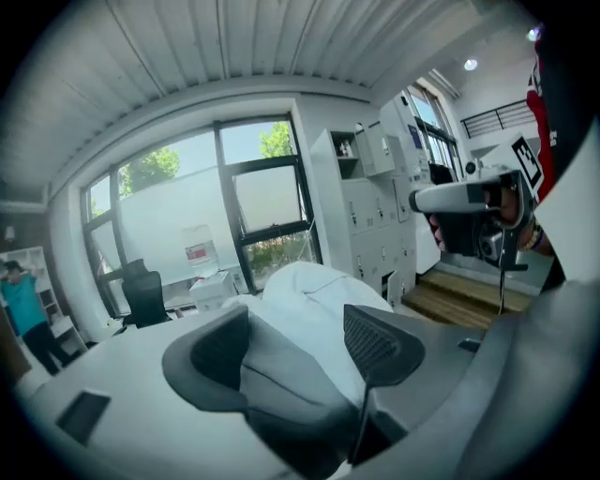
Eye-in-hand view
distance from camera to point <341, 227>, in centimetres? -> 130.3 centimetres
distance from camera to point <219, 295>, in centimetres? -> 109.4 centimetres
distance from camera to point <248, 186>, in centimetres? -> 176.6 centimetres
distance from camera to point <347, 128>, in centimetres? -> 167.2 centimetres
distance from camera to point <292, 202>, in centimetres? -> 198.9 centimetres
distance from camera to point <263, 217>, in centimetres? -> 191.2 centimetres
